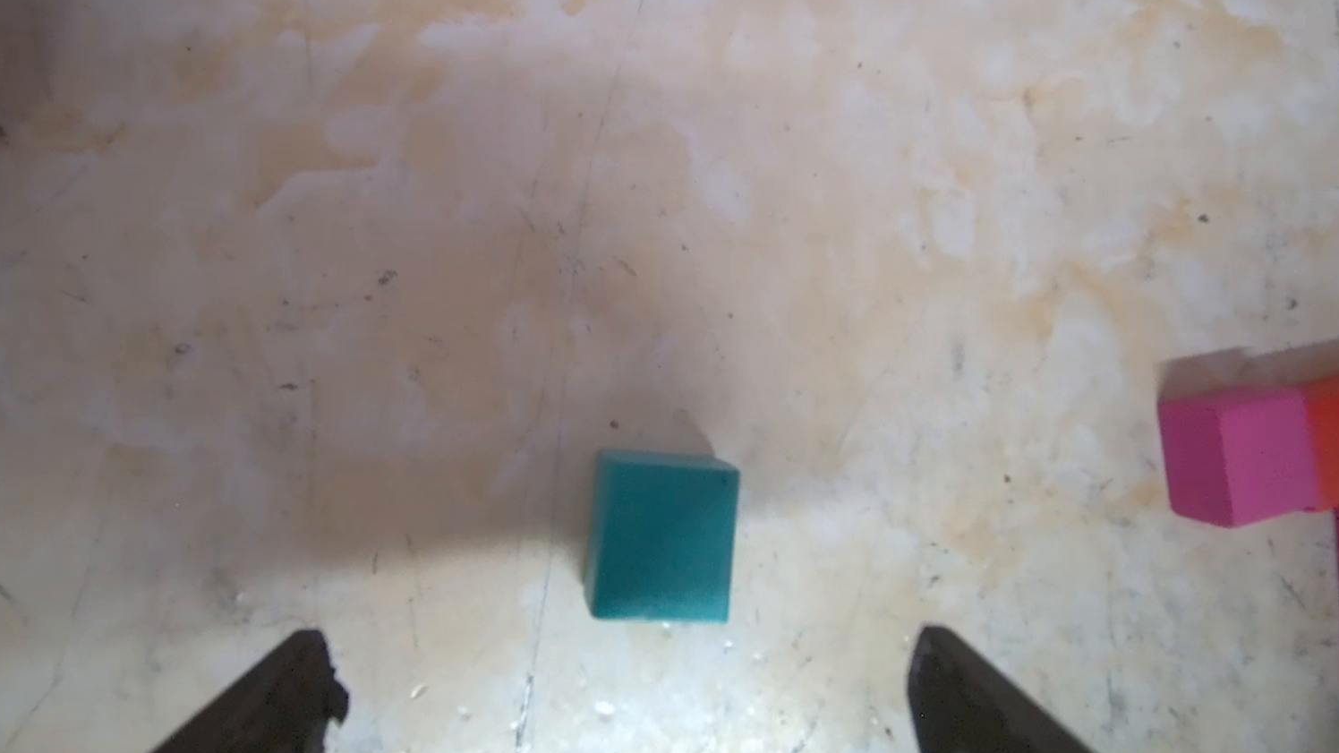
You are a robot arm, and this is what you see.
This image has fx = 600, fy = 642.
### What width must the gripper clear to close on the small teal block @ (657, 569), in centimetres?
3.0 centimetres

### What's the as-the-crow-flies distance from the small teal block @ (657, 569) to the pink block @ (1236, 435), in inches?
6.2 inches

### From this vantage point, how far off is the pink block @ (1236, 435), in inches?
6.1 inches

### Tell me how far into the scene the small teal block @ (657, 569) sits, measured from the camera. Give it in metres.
0.124 metres

